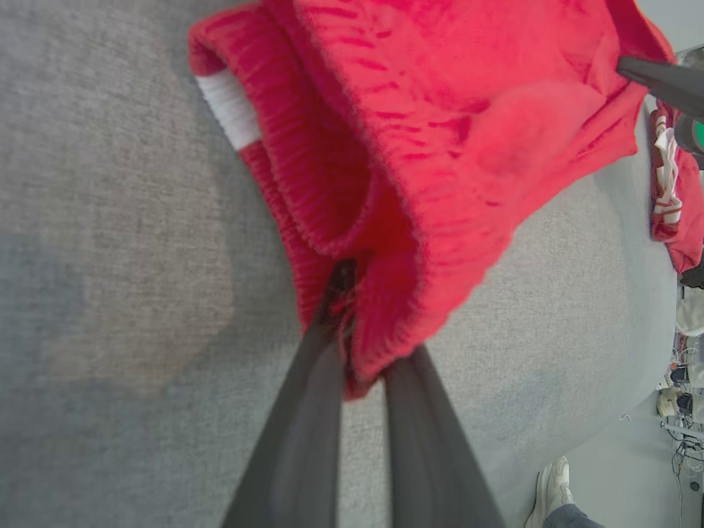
Along the viewing direction, how far away is point (678, 501)?
Answer: I'd say 217.9cm.
What depth does the camera see the pale floor near (633, 490) at?
Answer: The depth is 152.5cm.
I'm wondering how far point (62, 408) is from the pale floor near (633, 490).
Answer: 216.9cm
how far away is point (639, 438) from the camera in this shot
Answer: Depth: 155.1cm.
Check whether the distance from the camera to point (108, 464) exceeds 3.5cm. (yes/no)
Answer: yes
Which of point (74, 259) or point (640, 385) is the shorter distance from the camera?
Answer: Point (74, 259) is the nearer one.
